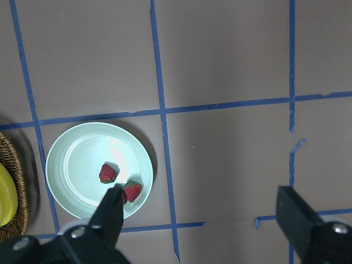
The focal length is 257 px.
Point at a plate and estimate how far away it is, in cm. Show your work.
Pixel: (76, 165)
Edges: (46, 170), (153, 170)
Apparent span = 153 - 46 = 107 px
Actual span ≈ 19.8 cm
Distance = focal length × actual span / apparent span = 257 × 19.8 / 107 = 47.6 cm
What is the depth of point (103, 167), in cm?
48.1
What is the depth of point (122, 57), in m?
0.456
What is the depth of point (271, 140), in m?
0.487
